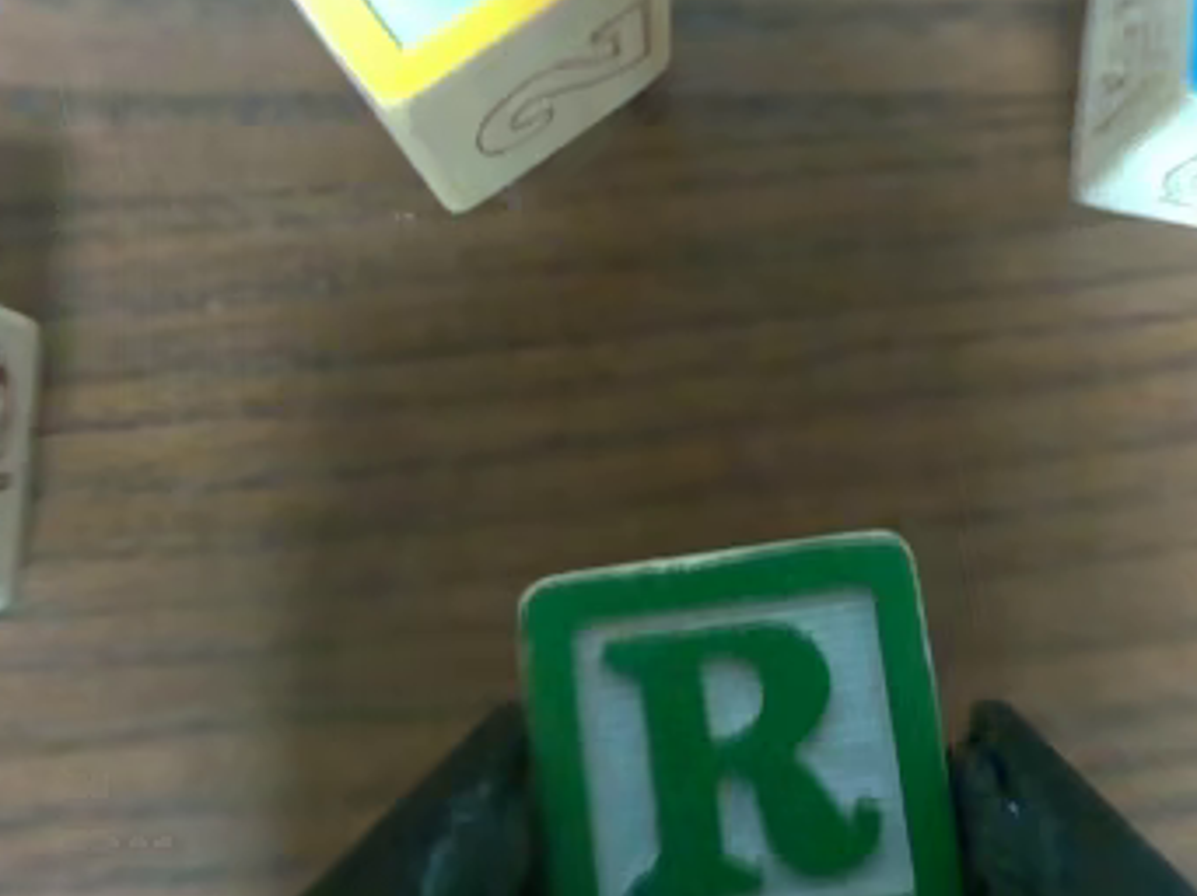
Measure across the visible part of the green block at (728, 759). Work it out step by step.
True size ≈ 2.8 cm
Endpoints: (541, 784), (940, 732)
Size in the image = √((940 − 541)² + (784 − 732)²) = 402 px
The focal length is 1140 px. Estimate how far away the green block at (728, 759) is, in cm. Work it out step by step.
Distance = focal length × true size ÷ size in the image = 1140 × 2.8 ÷ 402 = 7.9 cm
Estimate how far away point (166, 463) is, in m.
0.11
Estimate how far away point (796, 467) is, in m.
0.12
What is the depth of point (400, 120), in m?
0.09
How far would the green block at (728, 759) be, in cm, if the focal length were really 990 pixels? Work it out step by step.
Distance = focal length × true size ÷ size in the image = 990 × 2.8 ÷ 402 = 6.9 cm
